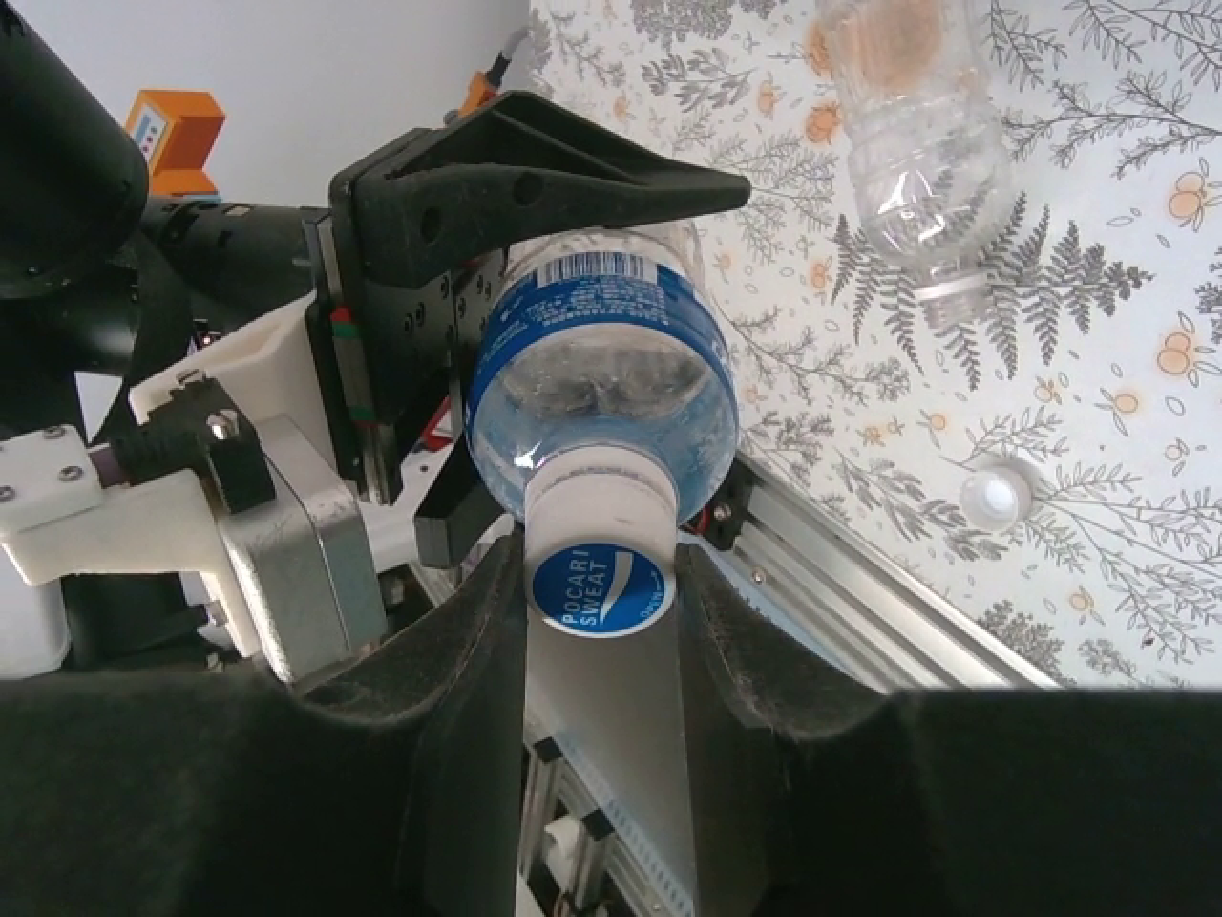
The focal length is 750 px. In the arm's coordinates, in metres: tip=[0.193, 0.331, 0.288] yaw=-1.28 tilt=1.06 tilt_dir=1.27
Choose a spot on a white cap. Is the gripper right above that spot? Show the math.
White cap: at (600, 558)
Spot straight below the gripper: (1190, 369)
Gap right in the picture ≈ 0.012 m, after correcting for the viewing angle (in raw pixels, the point is left of the landing spot)
Gap up in the picture ≈ 0.007 m, after correcting for the viewing angle (in raw pixels, the point is below the landing spot)
Picture right, in the arm's axes = (cos(yaw), sin(yaw)) = (cos(-1.28), sin(-1.28)) = (0.287, -0.958)
Picture up, in the arm's axes = (-sin(yaw), cos(yaw)) = (0.958, 0.287)
Move = gap right × picture right + gap up × picture up = 0.012 × (0.287, -0.958) + 0.007 × (0.958, 0.287) = (0.010, -0.009) m
New position = tip + move = (0.193, 0.331) + (0.010, -0.009) = (0.203, 0.322) m
Distance to move = √(0.010² + (-0.009)²) = 0.013 m
Lined up (within 0.02 m)? 0.013 < 0.02, so yes
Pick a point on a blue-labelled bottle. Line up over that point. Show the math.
Blue-labelled bottle: at (608, 375)
Spot straight below the gripper: (1190, 369)
Gap right in the picture ≈ -0.018 m
Gap up in the picture ≈ 0.030 m
Picture right, in the arm's axes = (cos(yaw), sin(yaw)) = (cos(-1.28), sin(-1.28)) = (0.287, -0.958)
Picture up, in the arm's axes = (-sin(yaw), cos(yaw)) = (0.958, 0.287)
Move = gap right × picture right + gap up × picture up = -0.018 × (0.287, -0.958) + 0.030 × (0.958, 0.287) = (0.024, 0.026) m
New position = tip + move = (0.193, 0.331) + (0.024, 0.026) = (0.217, 0.357) m
Distance to move = √(0.024² + 0.026²) = 0.035 m
Lined up already (within 0.02 m)? 0.035 ≥ 0.02, so no
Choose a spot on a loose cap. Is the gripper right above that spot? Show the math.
Loose cap: at (993, 497)
Spot straight below the gripper: (1190, 369)
Gap right in the picture ≈ -0.063 m
Gap up in the picture ≈ -0.076 m
Picture right, in the arm's axes = (cos(yaw), sin(yaw)) = (cos(-1.28), sin(-1.28)) = (0.287, -0.958)
Picture up, in the arm's axes = (-sin(yaw), cos(yaw)) = (0.958, 0.287)
Move = gap right × picture right + gap up × picture up = -0.063 × (0.287, -0.958) + (-0.076) × (0.958, 0.287) = (-0.091, 0.039) m
New position = tip + move = (0.193, 0.331) + (-0.091, 0.039) = (0.102, 0.370) m
Distance to move = √((-0.091)² + 0.039²) = 0.099 m
Lined up (within 0.02 m)? 0.099 ≥ 0.02, so no
